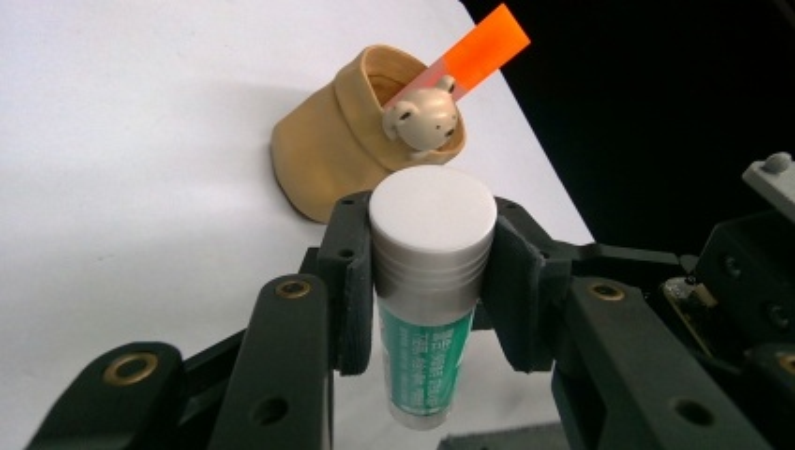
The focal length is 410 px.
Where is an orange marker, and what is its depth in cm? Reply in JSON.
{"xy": [495, 40], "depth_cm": 20.5}
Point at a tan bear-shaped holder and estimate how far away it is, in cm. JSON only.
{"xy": [334, 154], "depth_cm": 19.6}
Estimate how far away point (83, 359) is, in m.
0.135
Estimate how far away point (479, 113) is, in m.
0.462
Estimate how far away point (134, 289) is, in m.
0.154
